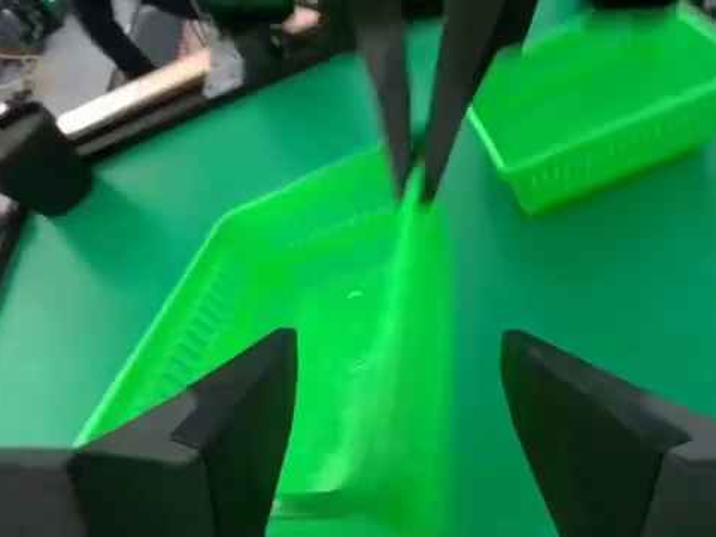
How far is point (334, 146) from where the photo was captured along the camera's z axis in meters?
0.488

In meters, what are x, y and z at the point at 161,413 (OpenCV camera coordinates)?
(-0.027, 0.020, 0.067)

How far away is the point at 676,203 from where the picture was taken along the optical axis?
12.65 inches

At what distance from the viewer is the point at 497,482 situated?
0.881 ft

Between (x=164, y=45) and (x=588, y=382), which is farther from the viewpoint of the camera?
(x=164, y=45)

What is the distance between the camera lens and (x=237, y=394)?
73 millimetres

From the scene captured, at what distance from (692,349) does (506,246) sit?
13.0cm

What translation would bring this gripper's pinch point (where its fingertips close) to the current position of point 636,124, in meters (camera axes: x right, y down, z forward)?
(0.155, -0.106, 0.176)

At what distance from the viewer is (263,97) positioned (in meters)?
0.594

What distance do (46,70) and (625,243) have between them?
4.476 meters

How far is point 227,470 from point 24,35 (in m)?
5.078

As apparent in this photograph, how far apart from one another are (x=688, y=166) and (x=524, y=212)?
0.113 meters

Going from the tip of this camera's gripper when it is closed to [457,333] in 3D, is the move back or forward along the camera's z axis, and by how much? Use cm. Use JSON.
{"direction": "forward", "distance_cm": 21.7}

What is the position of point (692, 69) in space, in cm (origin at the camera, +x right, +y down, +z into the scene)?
(22.0, -13.1, 31.6)

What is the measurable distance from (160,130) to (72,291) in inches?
9.49

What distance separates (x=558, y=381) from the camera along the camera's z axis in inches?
3.18

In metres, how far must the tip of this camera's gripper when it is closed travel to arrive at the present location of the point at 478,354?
0.218

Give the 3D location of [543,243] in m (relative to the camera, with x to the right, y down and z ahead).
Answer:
(0.131, -0.017, 0.341)

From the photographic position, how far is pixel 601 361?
28.3cm

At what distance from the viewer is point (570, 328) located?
30.1 cm

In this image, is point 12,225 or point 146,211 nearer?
point 146,211

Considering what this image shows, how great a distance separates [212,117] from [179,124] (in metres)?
0.049

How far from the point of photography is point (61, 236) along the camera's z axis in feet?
1.912

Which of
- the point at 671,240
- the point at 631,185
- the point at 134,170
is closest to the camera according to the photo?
the point at 671,240

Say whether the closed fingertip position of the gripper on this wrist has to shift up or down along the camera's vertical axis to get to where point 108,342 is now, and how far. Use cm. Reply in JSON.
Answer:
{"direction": "down", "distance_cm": 4.8}

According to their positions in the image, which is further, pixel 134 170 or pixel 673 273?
pixel 134 170

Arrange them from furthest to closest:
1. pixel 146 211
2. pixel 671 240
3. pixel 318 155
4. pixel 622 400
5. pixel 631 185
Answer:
pixel 146 211, pixel 318 155, pixel 631 185, pixel 671 240, pixel 622 400
